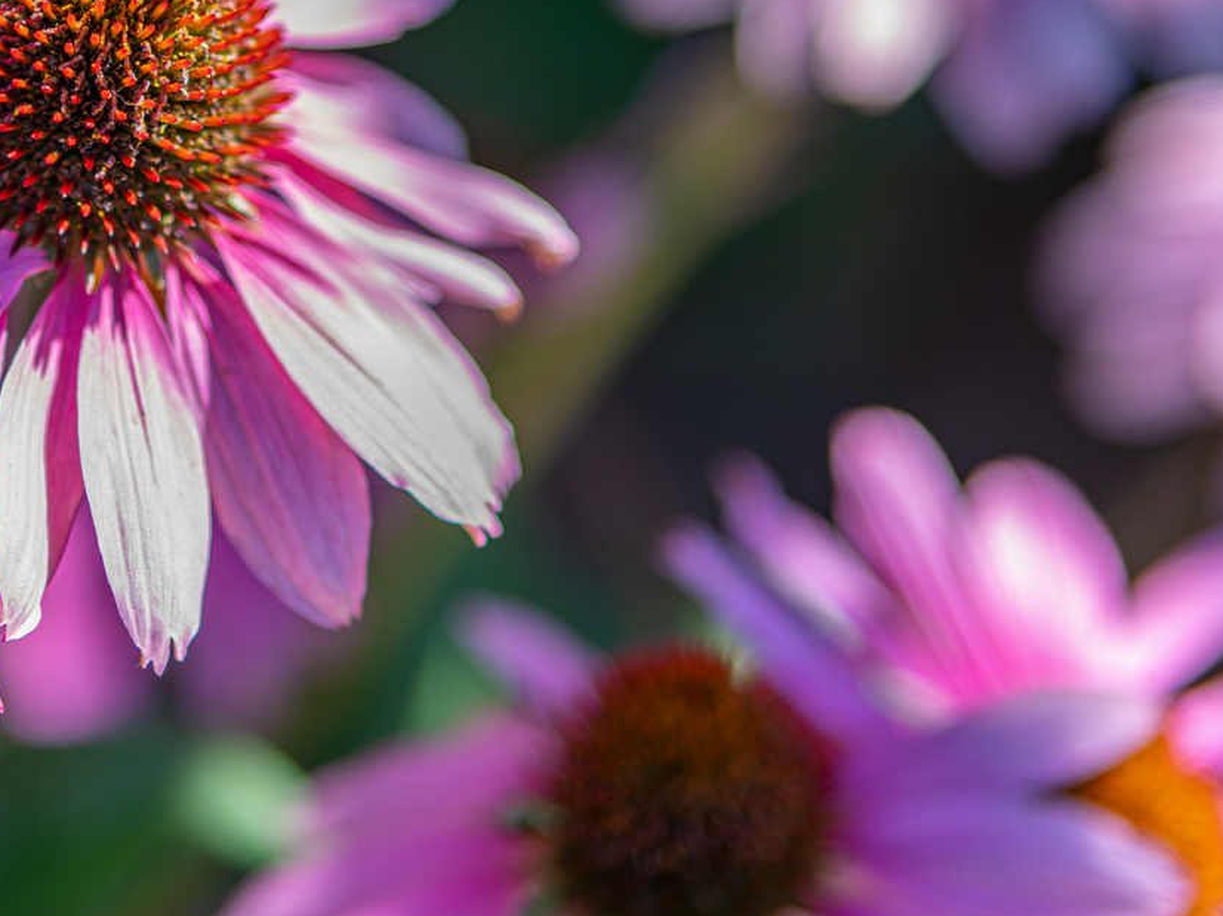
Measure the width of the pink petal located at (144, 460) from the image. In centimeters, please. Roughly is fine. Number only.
1
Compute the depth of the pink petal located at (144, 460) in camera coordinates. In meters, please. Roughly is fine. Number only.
0.21
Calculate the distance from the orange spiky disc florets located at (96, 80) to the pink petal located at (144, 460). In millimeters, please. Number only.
32
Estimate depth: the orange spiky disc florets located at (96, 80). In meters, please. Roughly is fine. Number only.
0.22
